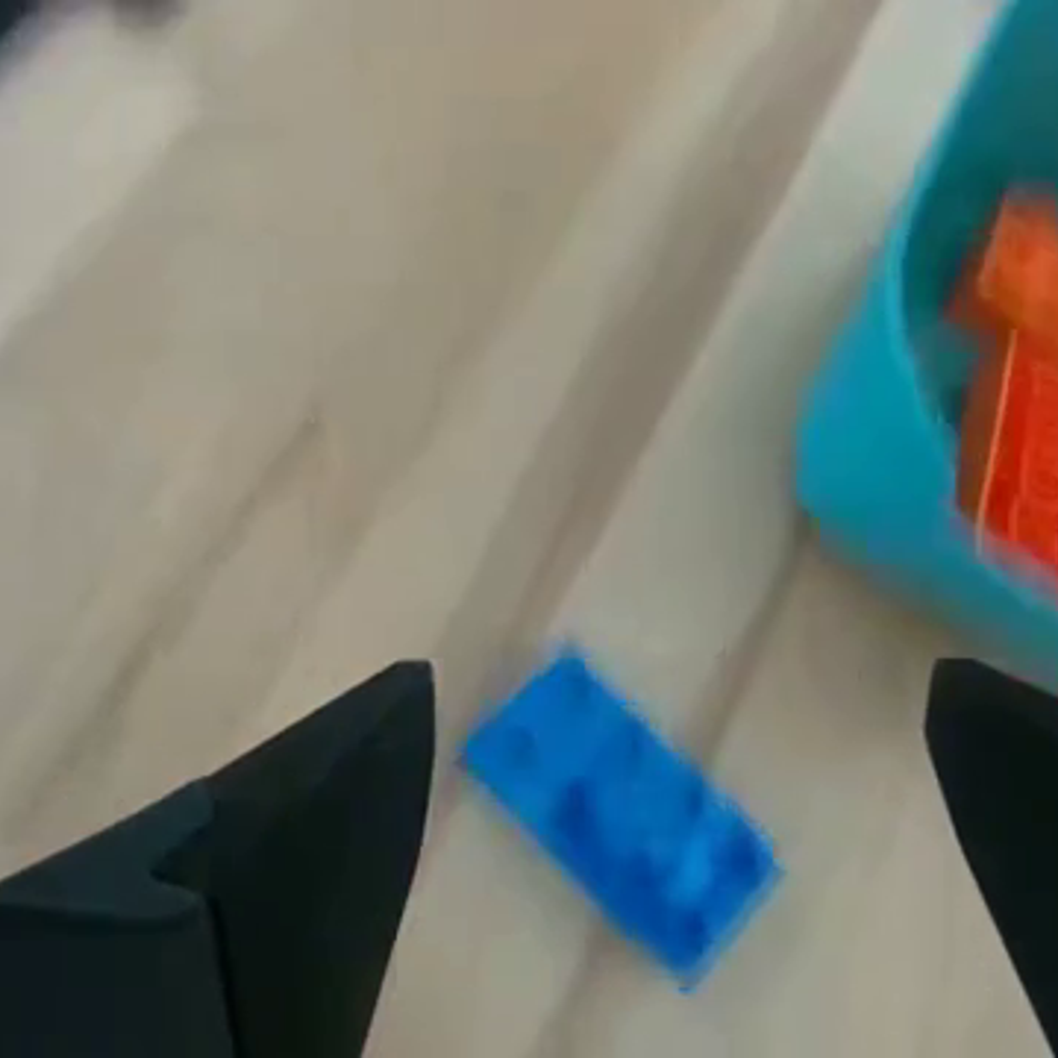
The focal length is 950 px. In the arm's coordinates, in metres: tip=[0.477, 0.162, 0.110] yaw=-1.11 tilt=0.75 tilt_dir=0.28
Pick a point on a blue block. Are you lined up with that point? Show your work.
Blue block: at (618, 815)
Spot straight below the gripper: (576, 776)
Gap right in the picture ~ 0.008 m
Gap up in the picture ~ -0.006 m
Picture right, in the arm's axes = (cos(yaw), sin(yaw)) = (cos(-1.11), sin(-1.11)) = (0.445, -0.896)
Picture up, in the arm's axes = (-sin(yaw), cos(yaw)) = (0.896, 0.445)
Move = gap right * picture right + gap up * picture up = 0.008 * (0.445, -0.896) + (-0.006) * (0.896, 0.445) = (-0.002, -0.010) m
Goal = tip + move = (0.477, 0.162) + (-0.002, -0.010) = (0.475, 0.152) m
Distance to move = sqrt((-0.002)**2 + (-0.010)**2) = 0.010 m
Lined up (within 0.02 m)? 0.010 < 0.02, so yes
